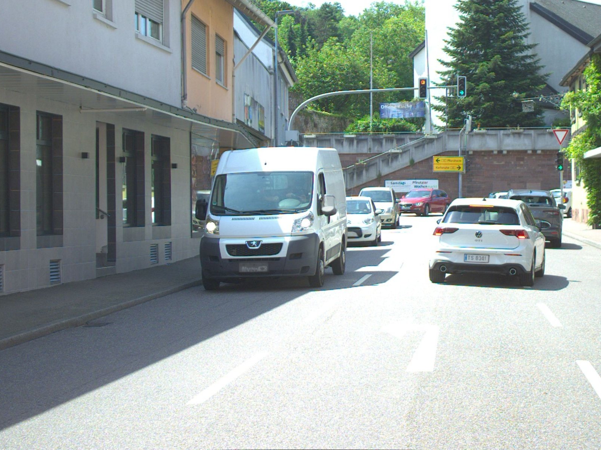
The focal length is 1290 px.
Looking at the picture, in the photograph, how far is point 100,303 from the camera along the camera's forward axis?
59.8 ft

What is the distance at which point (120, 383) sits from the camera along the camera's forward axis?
11053 millimetres

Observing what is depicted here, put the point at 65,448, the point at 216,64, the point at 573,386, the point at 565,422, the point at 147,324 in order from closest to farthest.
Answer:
1. the point at 65,448
2. the point at 565,422
3. the point at 573,386
4. the point at 147,324
5. the point at 216,64

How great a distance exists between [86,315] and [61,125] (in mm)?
5870

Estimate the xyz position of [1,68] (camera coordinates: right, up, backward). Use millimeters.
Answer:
(-3749, 1959, -16173)

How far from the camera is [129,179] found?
79.8ft

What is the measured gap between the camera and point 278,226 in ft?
70.8

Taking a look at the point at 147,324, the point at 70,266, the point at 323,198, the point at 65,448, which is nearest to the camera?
the point at 65,448

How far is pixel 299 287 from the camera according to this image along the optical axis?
2183 centimetres

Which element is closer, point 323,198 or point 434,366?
point 434,366

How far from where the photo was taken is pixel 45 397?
10368 mm

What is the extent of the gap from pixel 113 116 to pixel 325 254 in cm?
498

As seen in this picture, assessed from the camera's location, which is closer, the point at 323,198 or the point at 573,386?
the point at 573,386

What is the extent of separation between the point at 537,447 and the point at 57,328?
8.47 m

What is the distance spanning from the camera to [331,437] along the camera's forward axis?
8132 mm

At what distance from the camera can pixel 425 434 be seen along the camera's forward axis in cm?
811

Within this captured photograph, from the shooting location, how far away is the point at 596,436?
8250 millimetres

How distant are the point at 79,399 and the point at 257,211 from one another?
39.0ft

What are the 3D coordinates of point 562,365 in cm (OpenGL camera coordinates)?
(237, -127, -1167)

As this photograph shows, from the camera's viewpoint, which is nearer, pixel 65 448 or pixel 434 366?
pixel 65 448

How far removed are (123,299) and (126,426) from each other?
10.1 m

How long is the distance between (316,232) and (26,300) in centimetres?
539

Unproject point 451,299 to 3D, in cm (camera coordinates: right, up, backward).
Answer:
(215, -105, -1836)
